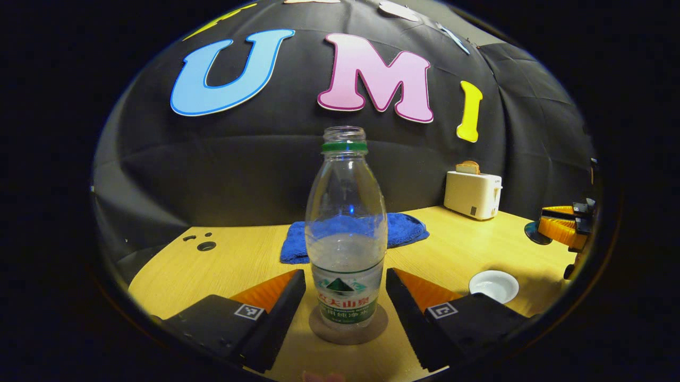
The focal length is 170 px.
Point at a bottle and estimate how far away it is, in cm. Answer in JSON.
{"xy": [346, 216], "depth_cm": 9.8}
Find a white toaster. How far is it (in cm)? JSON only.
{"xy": [473, 190], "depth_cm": 45.3}
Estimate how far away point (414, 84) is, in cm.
37.6
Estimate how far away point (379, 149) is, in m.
0.425
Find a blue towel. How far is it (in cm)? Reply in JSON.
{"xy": [407, 231], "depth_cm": 36.3}
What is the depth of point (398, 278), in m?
0.125
